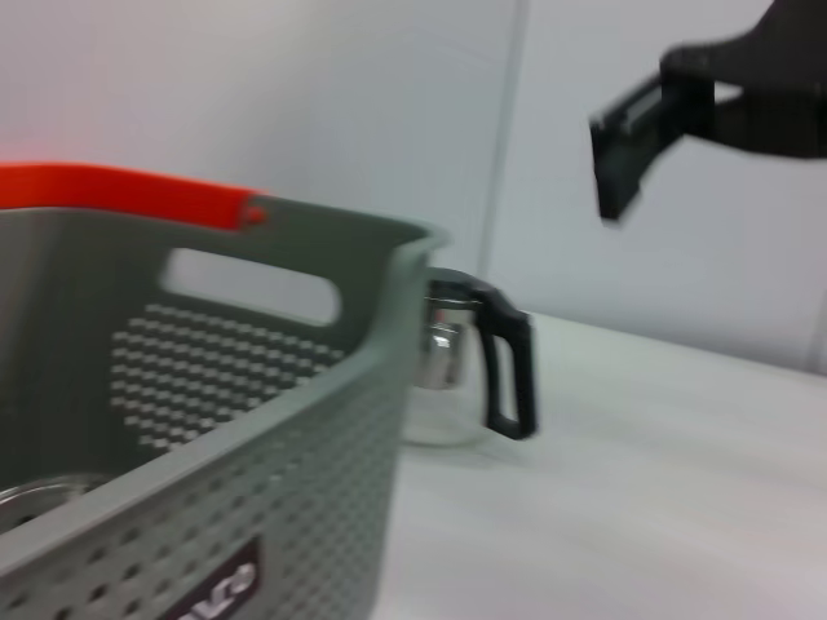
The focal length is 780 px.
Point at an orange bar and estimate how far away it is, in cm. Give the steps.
Location: (131, 193)
Opposite edges: (128, 213), (132, 169)
Span in the image = √((132 - 128)² + (213 - 169)²) = 44 px
Actual span ≈ 2.4 cm
Distance from the camera = focal length · actual span / span in the image = 780 · 2.4 / 44 = 42.5 cm
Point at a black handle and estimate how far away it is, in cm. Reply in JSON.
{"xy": [522, 368], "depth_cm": 54.6}
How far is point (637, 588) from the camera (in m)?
0.44
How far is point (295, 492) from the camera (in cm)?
26.4
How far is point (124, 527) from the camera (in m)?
0.19
